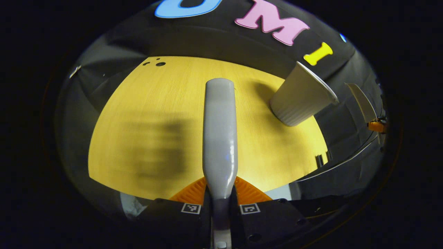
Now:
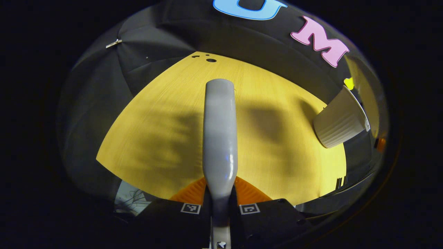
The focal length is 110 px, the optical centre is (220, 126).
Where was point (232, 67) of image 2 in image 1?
[179, 66]
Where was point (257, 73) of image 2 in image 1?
[205, 65]
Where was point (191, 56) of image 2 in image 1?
[143, 64]
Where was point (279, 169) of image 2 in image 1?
hidden
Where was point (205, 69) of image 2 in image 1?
[155, 73]
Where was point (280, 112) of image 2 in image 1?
hidden
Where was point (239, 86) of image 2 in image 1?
[184, 84]
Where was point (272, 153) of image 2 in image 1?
hidden
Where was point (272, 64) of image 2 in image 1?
[222, 53]
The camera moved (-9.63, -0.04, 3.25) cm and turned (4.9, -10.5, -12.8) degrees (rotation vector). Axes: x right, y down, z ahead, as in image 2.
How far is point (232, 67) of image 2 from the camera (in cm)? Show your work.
Match in image 1: (179, 66)
Lens distortion: too large to triangulate
Estimated depth ≈ 46.1 cm
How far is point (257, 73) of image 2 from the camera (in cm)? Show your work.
Match in image 1: (205, 65)
Lens distortion: too large to triangulate
Estimated depth ≈ 48.7 cm
